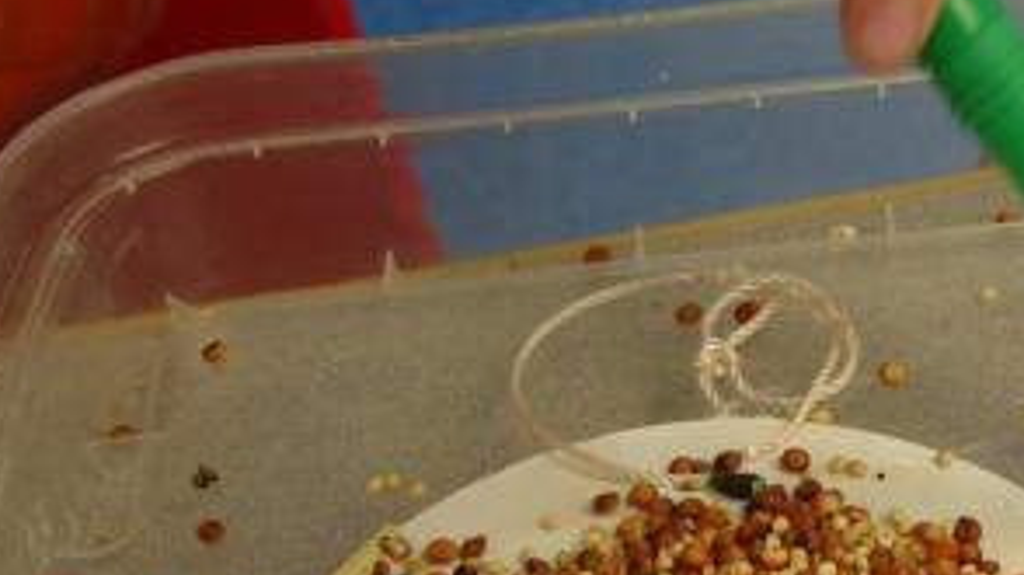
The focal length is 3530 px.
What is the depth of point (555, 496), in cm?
43.1
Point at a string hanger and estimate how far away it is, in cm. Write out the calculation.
Location: (708, 364)
Endpoints: (513, 402), (858, 325)
Size in pixels = √((858 − 513)² + (402 − 325)²) = 353 px
True size ≈ 4.5 cm
Distance = focal length × true size / size in pixels = 3530 × 4.5 / 353 = 45.0 cm
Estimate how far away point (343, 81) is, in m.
0.461
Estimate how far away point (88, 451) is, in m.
0.438
